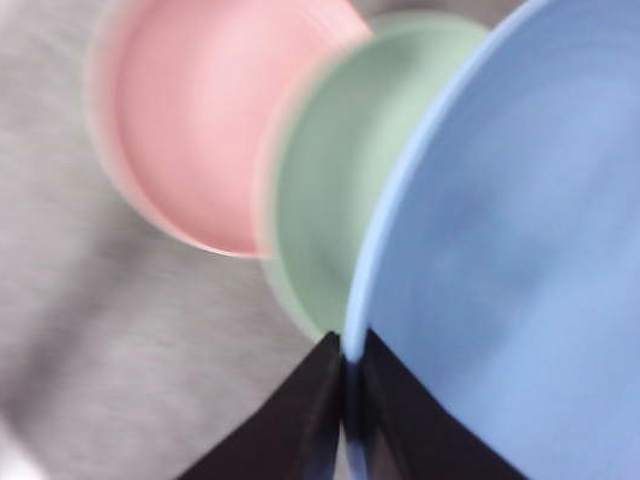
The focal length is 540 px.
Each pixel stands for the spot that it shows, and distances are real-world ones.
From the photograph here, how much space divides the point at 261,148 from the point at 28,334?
30.6 centimetres

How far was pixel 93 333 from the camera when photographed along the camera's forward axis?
19.36 inches

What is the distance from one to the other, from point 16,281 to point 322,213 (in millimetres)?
392

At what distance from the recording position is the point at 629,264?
19.2 centimetres

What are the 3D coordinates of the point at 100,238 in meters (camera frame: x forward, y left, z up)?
(0.519, 0.204, 0.002)

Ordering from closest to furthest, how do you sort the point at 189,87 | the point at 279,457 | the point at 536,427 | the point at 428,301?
the point at 279,457 < the point at 428,301 < the point at 536,427 < the point at 189,87

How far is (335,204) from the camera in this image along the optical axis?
0.302 m

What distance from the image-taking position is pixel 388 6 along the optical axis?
455 mm

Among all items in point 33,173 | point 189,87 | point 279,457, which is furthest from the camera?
point 33,173

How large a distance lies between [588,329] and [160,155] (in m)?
0.288

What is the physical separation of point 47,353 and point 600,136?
492 mm

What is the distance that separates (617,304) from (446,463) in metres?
0.152

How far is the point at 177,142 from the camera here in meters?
0.376

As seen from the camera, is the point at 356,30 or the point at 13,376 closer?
the point at 356,30

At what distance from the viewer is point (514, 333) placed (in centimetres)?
18.1

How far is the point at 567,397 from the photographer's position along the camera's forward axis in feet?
0.618

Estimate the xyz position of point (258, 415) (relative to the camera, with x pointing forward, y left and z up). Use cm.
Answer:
(8.7, 0.9, -2.7)

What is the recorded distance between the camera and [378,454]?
9.6 centimetres

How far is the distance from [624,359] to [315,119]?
176mm

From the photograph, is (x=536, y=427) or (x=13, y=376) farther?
(x=13, y=376)

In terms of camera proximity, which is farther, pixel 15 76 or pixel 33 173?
pixel 15 76

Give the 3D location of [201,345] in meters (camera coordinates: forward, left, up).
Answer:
(0.443, 0.095, -0.084)

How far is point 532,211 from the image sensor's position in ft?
0.573
